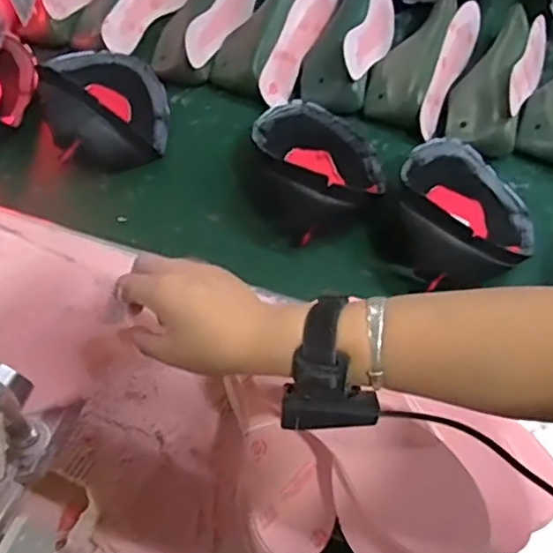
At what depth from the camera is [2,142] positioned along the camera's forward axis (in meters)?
0.86

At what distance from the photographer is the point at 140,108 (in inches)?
34.73

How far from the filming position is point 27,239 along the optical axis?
0.74 meters

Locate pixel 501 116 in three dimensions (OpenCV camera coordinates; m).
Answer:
(0.281, -0.193, 0.839)

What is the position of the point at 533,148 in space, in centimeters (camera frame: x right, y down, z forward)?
(32.5, -15.5, 84.5)

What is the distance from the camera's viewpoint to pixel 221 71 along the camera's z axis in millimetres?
904

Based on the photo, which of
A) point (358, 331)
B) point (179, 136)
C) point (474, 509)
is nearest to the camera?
point (358, 331)

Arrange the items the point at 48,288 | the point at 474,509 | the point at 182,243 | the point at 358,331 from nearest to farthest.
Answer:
the point at 358,331, the point at 474,509, the point at 48,288, the point at 182,243

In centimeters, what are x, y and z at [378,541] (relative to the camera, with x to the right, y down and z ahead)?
(7.7, 20.3, 45.0)

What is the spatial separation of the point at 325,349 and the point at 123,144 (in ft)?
1.74

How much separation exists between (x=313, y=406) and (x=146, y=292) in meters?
0.14

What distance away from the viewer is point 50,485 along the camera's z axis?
0.56 meters

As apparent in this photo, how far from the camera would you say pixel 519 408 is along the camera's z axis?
14.65 inches

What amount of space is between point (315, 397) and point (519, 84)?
597 mm

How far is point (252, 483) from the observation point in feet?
1.67

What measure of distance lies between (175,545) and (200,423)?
125 millimetres

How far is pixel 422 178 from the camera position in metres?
0.79

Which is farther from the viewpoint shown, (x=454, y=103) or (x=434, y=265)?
(x=454, y=103)

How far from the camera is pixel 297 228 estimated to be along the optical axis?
763mm

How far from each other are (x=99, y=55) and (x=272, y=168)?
0.35 m

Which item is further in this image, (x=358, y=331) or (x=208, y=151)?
(x=208, y=151)

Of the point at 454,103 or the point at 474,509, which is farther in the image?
the point at 454,103

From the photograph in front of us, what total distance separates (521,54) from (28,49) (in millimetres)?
686
